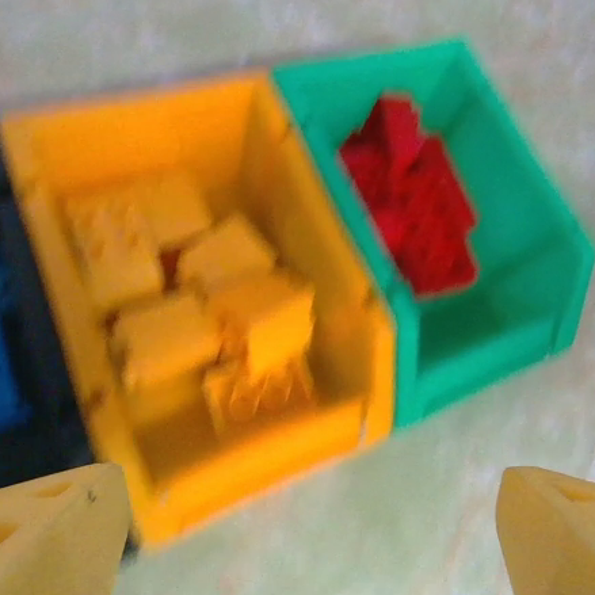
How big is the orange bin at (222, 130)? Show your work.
Real span ≈ 18.1 cm
Opposite edges: (152, 91), (273, 483)
Span in the image = √((273 − 152)² + (483 − 91)²) = 410 px
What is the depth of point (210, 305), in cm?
24.4
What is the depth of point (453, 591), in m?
0.265
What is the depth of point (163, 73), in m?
0.336
